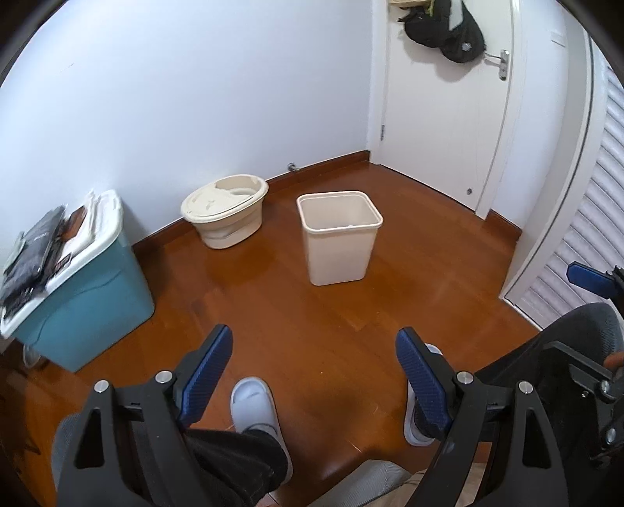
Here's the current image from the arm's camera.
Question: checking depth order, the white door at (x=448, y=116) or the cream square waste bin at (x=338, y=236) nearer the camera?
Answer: the cream square waste bin

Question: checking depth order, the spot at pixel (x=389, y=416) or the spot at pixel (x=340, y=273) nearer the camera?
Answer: the spot at pixel (x=389, y=416)

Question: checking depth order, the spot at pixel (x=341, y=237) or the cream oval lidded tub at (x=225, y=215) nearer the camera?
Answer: the spot at pixel (x=341, y=237)

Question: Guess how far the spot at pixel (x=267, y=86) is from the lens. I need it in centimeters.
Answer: approximately 93.1 centimetres

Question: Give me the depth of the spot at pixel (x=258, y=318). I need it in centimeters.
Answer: approximately 77.4 centimetres

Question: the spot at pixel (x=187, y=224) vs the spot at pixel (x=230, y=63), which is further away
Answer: the spot at pixel (x=187, y=224)

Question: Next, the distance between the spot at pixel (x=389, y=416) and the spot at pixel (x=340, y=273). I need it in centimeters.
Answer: approximately 51.0 centimetres

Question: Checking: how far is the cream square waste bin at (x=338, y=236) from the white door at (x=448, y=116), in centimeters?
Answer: approximately 118.2 centimetres

